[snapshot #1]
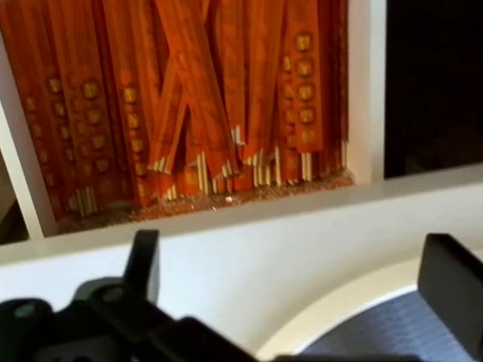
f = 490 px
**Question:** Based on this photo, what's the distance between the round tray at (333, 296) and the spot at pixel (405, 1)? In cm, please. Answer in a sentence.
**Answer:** I get 100.7 cm.

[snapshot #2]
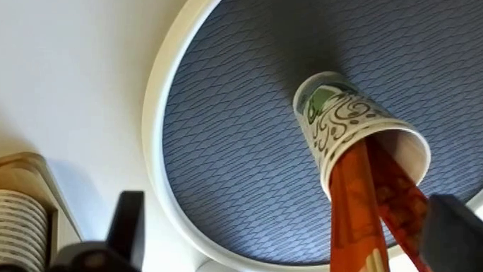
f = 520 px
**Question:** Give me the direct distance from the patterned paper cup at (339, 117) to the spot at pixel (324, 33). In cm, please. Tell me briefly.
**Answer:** 9.6 cm

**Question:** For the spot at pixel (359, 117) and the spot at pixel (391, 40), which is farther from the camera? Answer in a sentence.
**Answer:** The spot at pixel (391, 40) is the farther one.

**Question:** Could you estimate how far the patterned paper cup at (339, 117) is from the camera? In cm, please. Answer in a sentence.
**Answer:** I'd say 43.9 cm.

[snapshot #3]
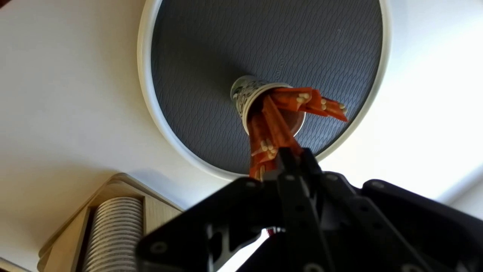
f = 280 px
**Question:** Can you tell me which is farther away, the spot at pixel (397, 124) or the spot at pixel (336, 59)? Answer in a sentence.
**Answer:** The spot at pixel (397, 124) is farther.

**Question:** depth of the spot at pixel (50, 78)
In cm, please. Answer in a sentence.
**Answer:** I'd estimate 39.5 cm.

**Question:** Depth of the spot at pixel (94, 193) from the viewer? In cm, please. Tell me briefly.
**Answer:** Somewhere near 48.4 cm.

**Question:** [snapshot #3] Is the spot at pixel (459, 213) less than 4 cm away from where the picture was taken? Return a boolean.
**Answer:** false

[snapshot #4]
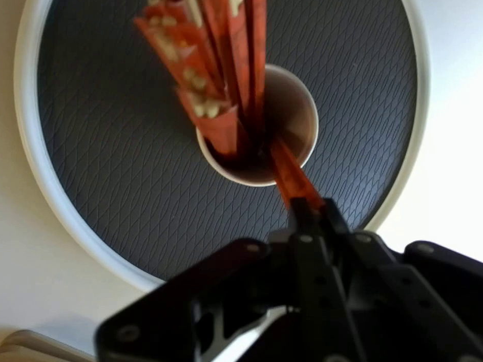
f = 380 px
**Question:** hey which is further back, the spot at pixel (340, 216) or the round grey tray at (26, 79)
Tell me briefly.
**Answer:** Farther: the round grey tray at (26, 79)

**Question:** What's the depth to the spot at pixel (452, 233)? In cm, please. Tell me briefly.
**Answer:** Approximately 57.1 cm.

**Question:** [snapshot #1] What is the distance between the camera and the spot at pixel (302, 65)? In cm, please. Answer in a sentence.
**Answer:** It's 48.5 cm away.

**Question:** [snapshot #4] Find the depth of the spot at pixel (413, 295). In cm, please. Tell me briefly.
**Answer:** Roughly 9.1 cm from the viewpoint.

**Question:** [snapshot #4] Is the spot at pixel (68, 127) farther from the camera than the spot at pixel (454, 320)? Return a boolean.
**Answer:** true

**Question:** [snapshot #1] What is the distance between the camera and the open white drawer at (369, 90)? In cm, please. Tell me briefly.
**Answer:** Maybe 45.3 cm.

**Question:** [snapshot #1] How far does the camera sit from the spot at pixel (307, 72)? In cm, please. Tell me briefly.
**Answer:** 48.8 cm.

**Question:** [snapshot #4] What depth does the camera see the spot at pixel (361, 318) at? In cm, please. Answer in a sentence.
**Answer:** The camera is 9.2 cm from the spot at pixel (361, 318).

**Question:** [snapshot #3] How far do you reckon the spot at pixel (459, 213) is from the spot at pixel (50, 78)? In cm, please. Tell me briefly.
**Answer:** Estimated: 47.2 cm.

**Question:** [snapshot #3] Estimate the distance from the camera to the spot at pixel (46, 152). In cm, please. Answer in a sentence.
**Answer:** The depth is 43.4 cm.

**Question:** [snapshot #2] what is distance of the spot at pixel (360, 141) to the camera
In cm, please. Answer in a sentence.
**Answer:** The depth is 41.8 cm.

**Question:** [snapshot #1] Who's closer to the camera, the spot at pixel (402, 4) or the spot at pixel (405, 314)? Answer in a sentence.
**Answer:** The closer one is the spot at pixel (405, 314).

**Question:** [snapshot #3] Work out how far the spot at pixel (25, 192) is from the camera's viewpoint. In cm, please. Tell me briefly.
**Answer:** Depth: 45.0 cm.

